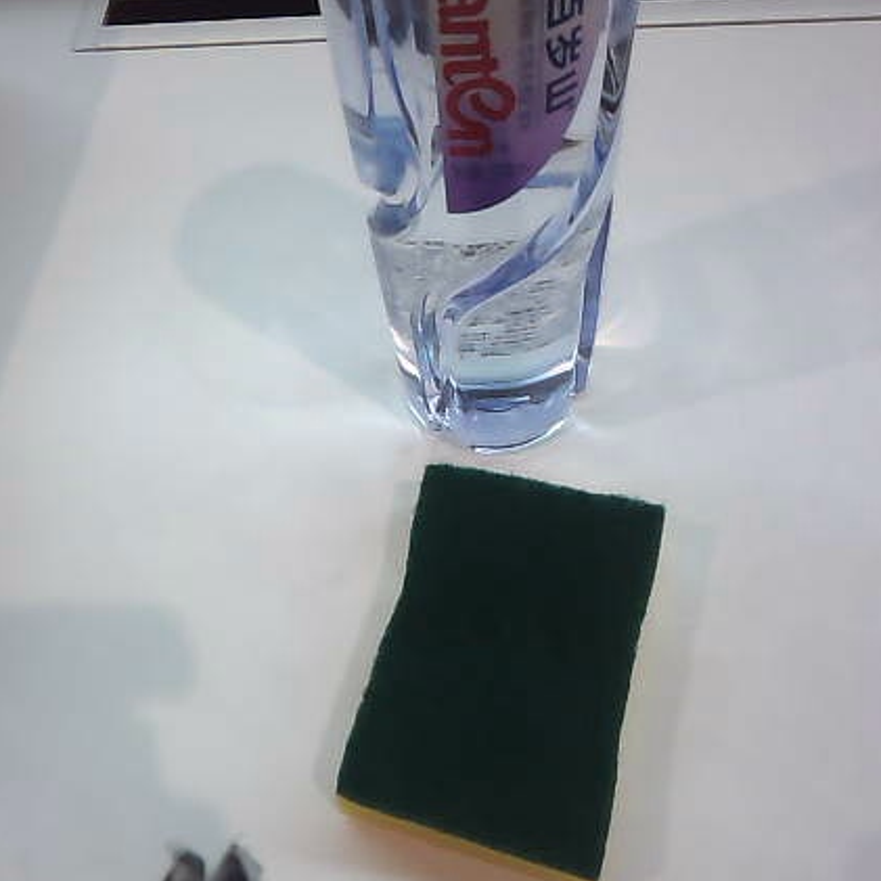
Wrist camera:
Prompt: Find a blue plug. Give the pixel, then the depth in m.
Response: No blue plug visible.

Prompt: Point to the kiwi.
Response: Not visible.

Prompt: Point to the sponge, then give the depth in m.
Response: (x=507, y=664), 0.257 m

